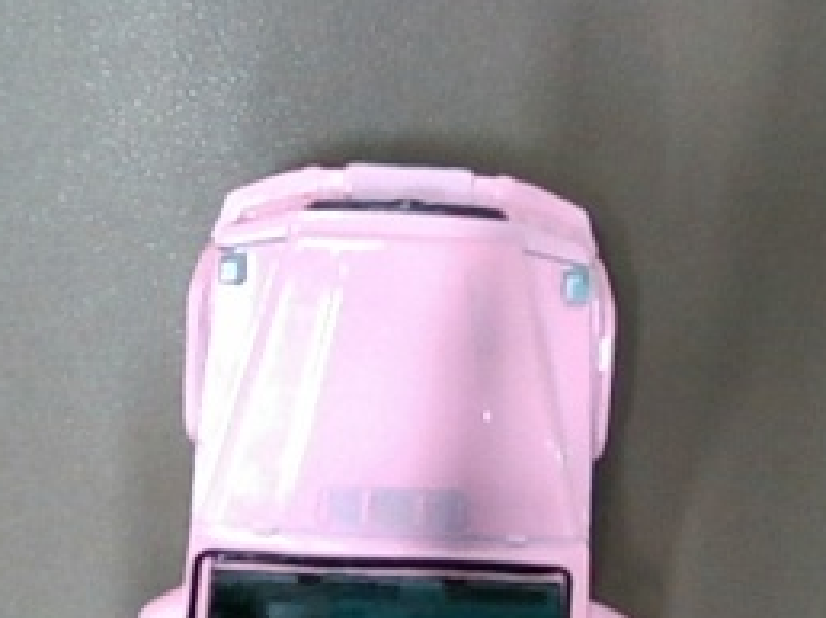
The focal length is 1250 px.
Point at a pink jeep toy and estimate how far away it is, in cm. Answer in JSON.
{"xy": [398, 369], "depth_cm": 13.5}
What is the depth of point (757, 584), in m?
0.172
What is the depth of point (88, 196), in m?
0.166
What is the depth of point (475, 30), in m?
0.161
